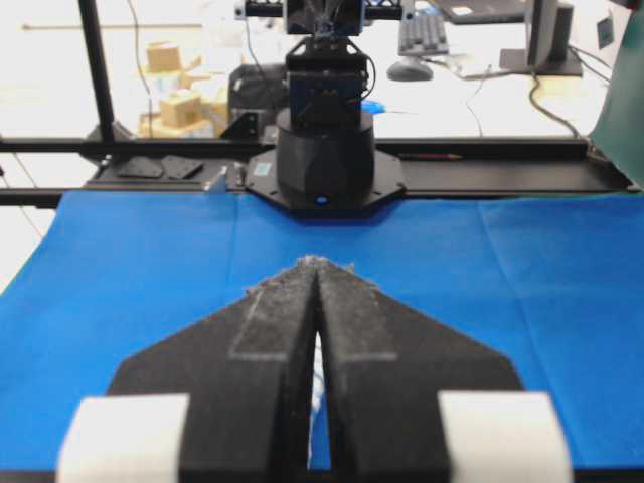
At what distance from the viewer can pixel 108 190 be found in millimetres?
833

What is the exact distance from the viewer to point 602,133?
0.916 meters

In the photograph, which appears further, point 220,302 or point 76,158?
point 76,158

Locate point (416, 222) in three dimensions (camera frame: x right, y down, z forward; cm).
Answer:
(11.4, -3.3, 75.7)

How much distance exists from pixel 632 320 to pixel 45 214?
68.4 centimetres

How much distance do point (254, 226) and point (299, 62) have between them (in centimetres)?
18.9

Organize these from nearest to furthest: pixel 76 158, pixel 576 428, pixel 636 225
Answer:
1. pixel 576 428
2. pixel 636 225
3. pixel 76 158

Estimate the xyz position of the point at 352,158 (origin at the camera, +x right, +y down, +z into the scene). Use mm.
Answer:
(41, -110, 771)

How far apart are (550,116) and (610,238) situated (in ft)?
1.651

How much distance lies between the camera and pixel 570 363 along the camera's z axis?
0.561 metres

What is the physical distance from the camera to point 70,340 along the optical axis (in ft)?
1.902

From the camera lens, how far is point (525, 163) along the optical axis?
924 millimetres

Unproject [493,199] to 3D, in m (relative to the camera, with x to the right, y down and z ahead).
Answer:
(0.219, -0.065, 0.814)

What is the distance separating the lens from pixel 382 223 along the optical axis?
2.478 ft

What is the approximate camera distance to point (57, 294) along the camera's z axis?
639 millimetres

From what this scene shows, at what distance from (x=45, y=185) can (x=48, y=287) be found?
26.7 centimetres

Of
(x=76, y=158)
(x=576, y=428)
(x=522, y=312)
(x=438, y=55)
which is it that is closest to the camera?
(x=576, y=428)

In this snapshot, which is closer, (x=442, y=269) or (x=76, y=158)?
(x=442, y=269)

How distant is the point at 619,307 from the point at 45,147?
2.590 ft

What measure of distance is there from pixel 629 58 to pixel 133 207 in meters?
0.665

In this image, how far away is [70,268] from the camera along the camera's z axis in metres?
0.677

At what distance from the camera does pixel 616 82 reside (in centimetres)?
89.1

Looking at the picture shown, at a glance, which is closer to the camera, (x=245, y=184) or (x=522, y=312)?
(x=522, y=312)
